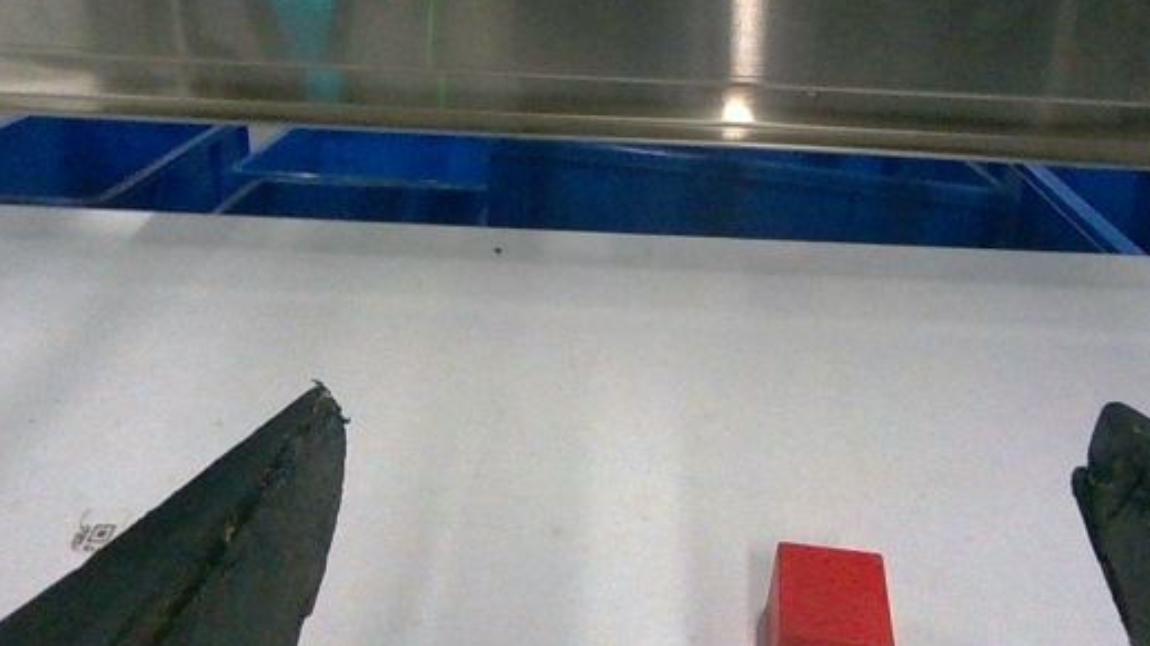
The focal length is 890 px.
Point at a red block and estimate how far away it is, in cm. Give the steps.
Location: (829, 609)
Edges: (767, 619), (891, 634)
Size in the image = sqrt((891 - 767)^2 + (634 - 619)^2) = 125 px
Physical size: about 3.8 cm
Distance from the camera = focal length * physical size / size in the image = 890 * 3.8 / 125 = 27.1 cm
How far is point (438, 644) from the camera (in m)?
0.30
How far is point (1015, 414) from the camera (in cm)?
42.1
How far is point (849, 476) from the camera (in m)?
0.38
